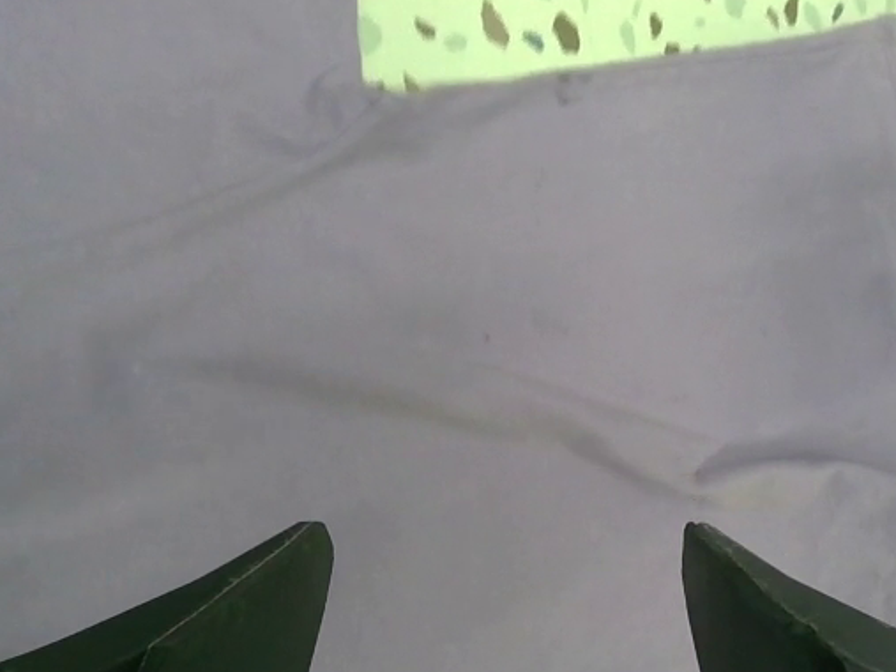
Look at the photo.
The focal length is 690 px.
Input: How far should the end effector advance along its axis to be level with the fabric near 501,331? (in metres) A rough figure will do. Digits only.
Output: 0.16
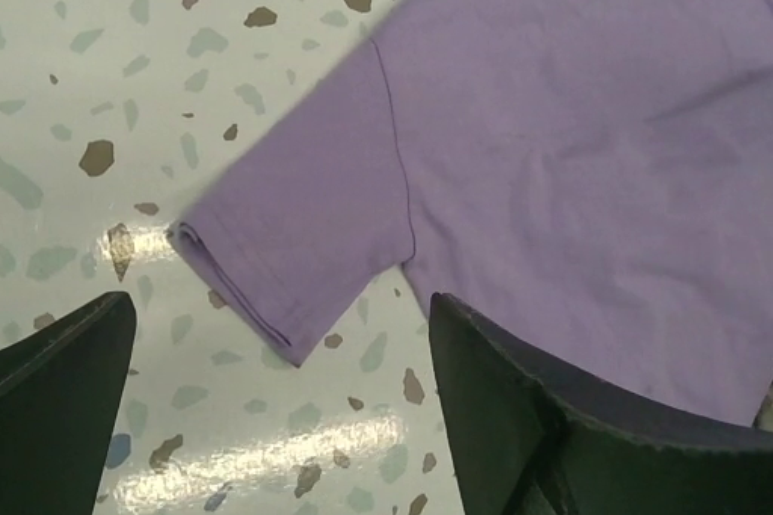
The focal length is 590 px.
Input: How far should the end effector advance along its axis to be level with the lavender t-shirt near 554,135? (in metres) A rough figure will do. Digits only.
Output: 0.21
